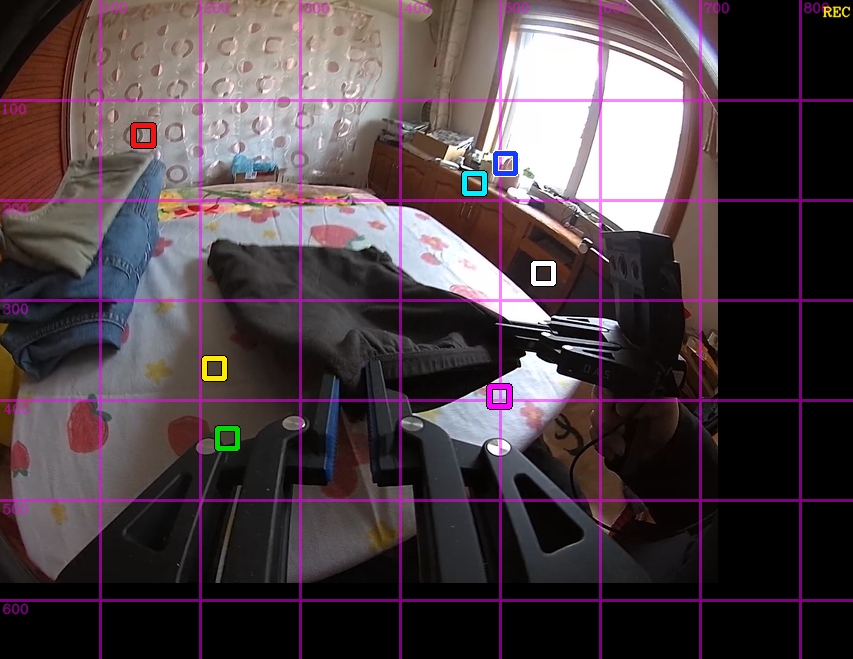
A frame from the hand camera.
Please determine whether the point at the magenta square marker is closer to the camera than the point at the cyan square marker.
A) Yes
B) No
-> A
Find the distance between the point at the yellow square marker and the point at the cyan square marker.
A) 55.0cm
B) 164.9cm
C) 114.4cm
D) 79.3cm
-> B
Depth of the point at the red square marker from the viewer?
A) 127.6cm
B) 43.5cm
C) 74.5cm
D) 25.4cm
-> A
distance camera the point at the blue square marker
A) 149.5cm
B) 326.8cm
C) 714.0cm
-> A
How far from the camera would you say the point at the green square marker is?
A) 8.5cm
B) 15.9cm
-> B
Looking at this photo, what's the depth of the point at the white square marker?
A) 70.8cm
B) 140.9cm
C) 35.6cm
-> B
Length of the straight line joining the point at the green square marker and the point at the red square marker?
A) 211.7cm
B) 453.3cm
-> A
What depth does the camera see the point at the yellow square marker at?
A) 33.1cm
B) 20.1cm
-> B
